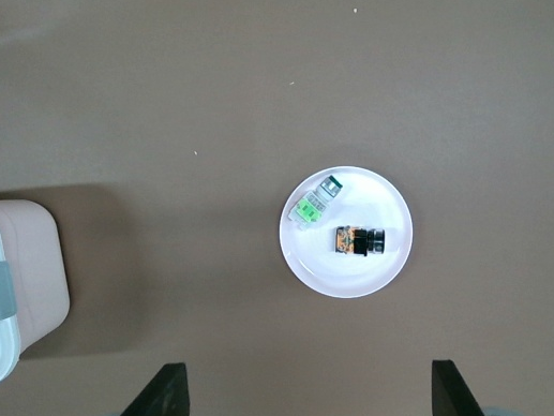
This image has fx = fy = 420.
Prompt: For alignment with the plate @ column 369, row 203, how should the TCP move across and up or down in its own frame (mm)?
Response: 60 mm to the right and 32 mm up

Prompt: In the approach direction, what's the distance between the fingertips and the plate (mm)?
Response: about 427 mm

